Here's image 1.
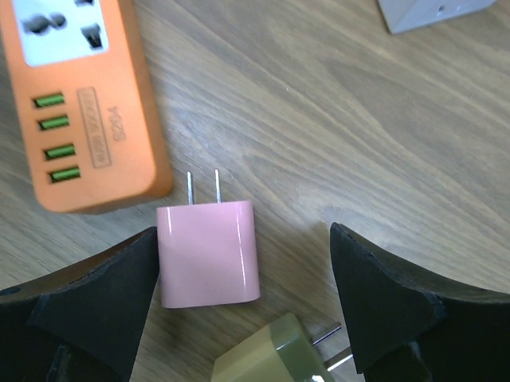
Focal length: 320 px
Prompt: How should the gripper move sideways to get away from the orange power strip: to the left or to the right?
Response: right

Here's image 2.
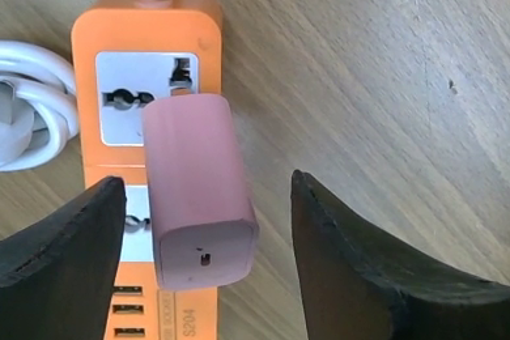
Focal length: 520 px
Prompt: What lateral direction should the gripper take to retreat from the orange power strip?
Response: right

